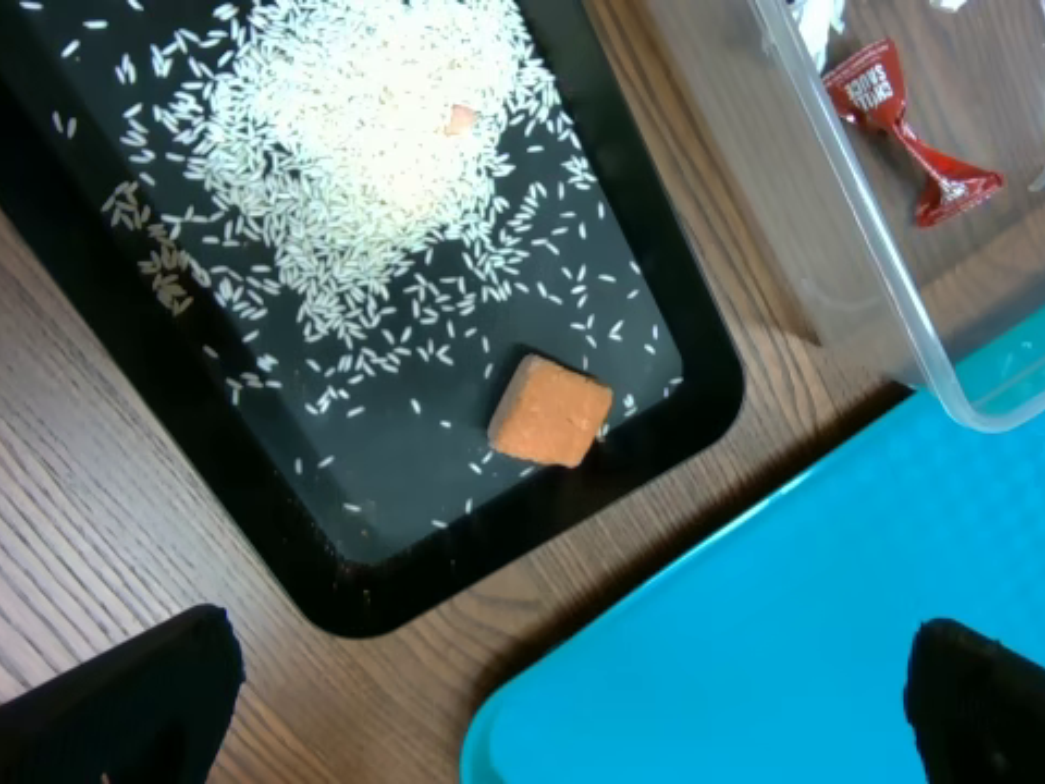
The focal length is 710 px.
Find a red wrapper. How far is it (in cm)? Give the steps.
Location: (865, 86)
Edges: (853, 58), (967, 209)
Size in pixels = √((967 − 853)² + (209 − 58)²) = 189 px
True size ≈ 7.9 cm
Depth = focal length × true size ÷ size in pixels = 710 × 7.9 ÷ 189 = 29.7 cm
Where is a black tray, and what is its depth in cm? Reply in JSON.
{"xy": [351, 545], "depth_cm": 29.0}
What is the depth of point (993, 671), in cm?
7.8
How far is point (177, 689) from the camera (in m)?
0.081
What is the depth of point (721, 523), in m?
0.329
